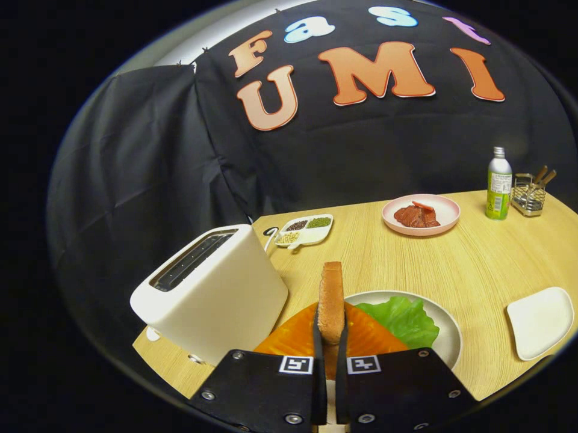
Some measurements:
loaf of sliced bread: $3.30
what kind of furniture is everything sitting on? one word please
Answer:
table
What distance separates the plate seen at (x=450, y=337) from the camera? Answer in millimeters. Leave out the unit.
Answer:
122
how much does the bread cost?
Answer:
$3.30
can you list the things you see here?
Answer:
a white toaster, a slice of bread in the gripper, lettuce on a plate, a pink plate of reddish meat, a divided dish, a green bottle, a utensil holder, a small white dish and big letters on a black curtain.
How far is the plate seen at (x=450, y=337) away from the spot at pixel (x=426, y=281)? Answer in millimeters. Leave out the unit.
Answer:
136
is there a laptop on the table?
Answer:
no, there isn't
